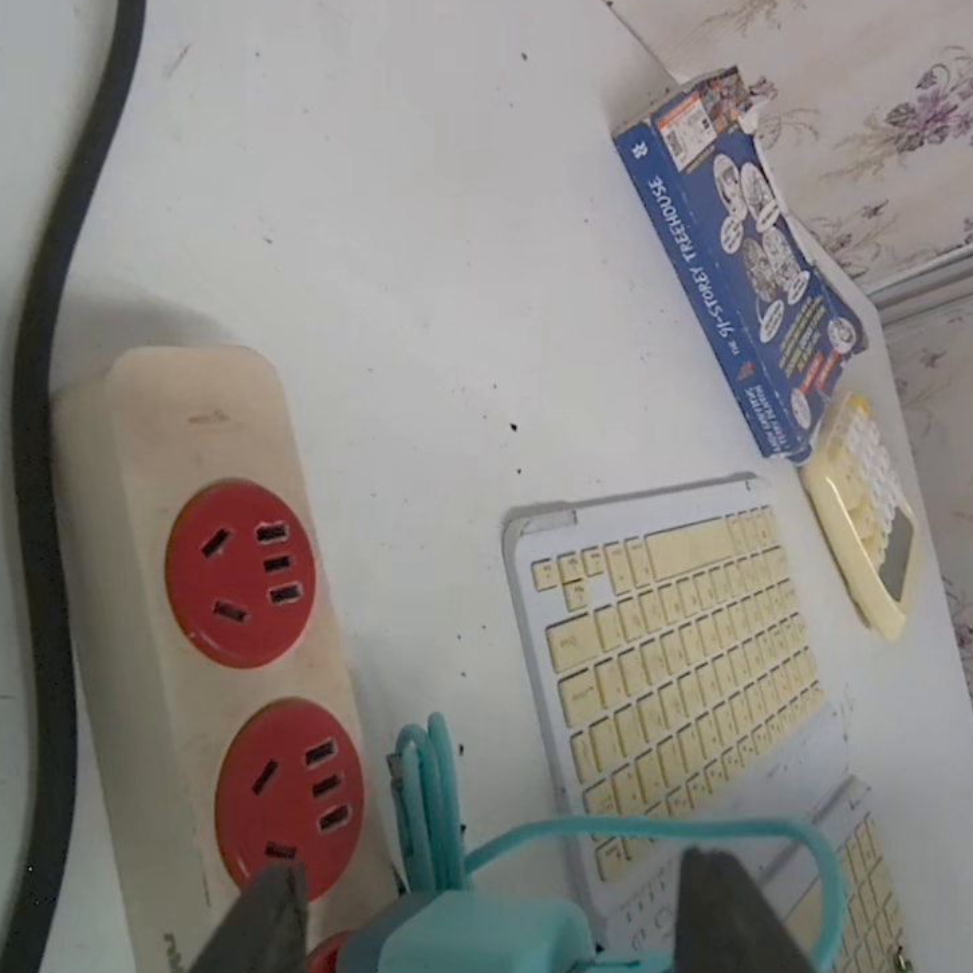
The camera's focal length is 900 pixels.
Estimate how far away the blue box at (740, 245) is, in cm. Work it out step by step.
True size ~ 19.5 cm
Edge pixels: (669, 100), (822, 411)
Apparent size = sqrt((822 - 669)**2 + (411 - 100)**2) = 347 px
Depth = focal length * true size / apparent size = 900 * 19.5 / 347 = 50.6 cm
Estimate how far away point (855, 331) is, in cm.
58.5
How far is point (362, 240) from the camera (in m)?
0.301
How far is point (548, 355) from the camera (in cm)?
37.4
